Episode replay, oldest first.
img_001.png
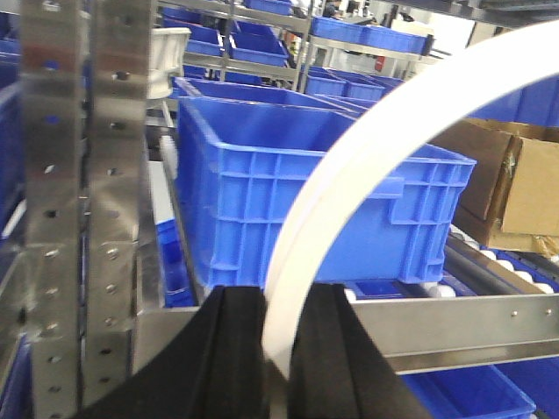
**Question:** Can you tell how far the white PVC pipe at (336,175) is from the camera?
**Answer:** 9.4 cm

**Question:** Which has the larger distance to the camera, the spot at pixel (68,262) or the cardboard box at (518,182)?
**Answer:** the cardboard box at (518,182)

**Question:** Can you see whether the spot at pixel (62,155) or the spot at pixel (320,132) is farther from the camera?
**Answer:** the spot at pixel (320,132)

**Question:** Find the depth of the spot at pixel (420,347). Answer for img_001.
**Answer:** 52.3 cm

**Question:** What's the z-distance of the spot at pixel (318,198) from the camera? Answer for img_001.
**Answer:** 9.7 cm

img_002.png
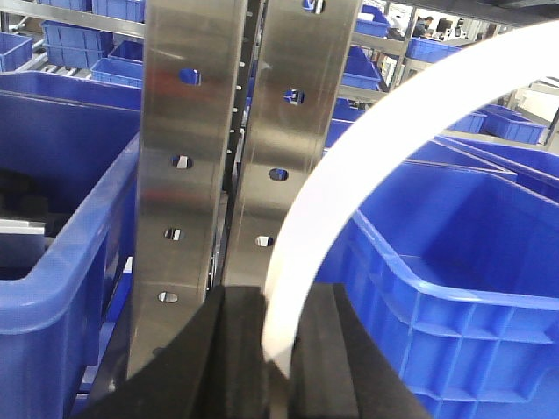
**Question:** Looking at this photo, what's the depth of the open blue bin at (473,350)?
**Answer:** 28.9 cm

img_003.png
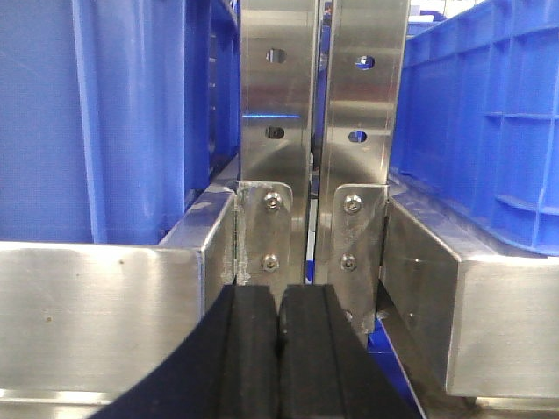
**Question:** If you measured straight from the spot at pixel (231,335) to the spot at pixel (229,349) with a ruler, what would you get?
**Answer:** 0.5 cm

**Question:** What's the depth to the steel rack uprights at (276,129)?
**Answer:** 29.6 cm

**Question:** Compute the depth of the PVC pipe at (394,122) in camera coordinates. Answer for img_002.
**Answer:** 9.2 cm

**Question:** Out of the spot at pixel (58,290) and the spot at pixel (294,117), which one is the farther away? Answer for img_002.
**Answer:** the spot at pixel (294,117)

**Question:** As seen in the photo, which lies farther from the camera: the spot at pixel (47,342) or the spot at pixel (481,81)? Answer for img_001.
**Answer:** the spot at pixel (47,342)

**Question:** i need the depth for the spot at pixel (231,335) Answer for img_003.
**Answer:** 8.9 cm

